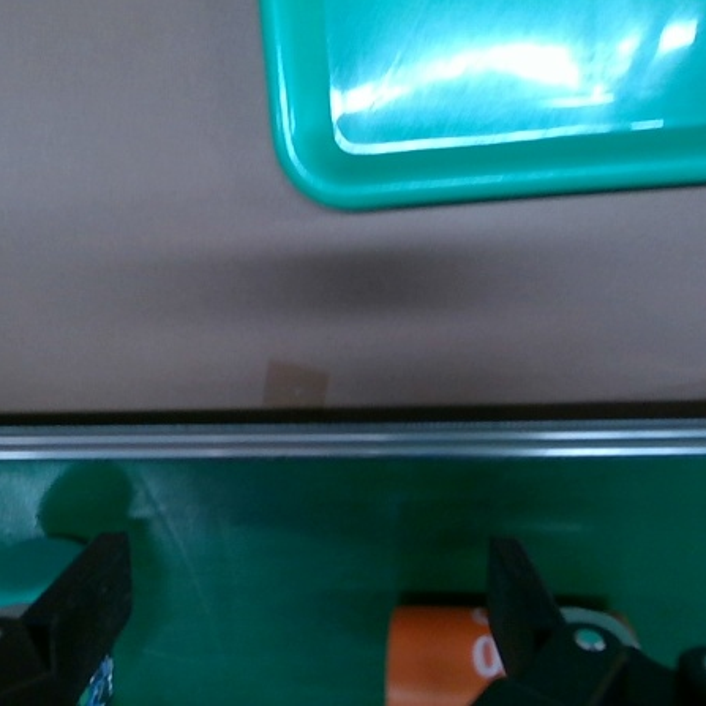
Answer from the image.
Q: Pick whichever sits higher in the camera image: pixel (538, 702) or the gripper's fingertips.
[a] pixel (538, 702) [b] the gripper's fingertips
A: b
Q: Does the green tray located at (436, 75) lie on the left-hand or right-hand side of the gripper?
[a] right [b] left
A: a
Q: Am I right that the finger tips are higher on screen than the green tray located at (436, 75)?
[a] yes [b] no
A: b
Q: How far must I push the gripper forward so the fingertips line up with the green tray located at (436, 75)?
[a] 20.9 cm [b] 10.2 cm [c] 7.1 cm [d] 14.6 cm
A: b
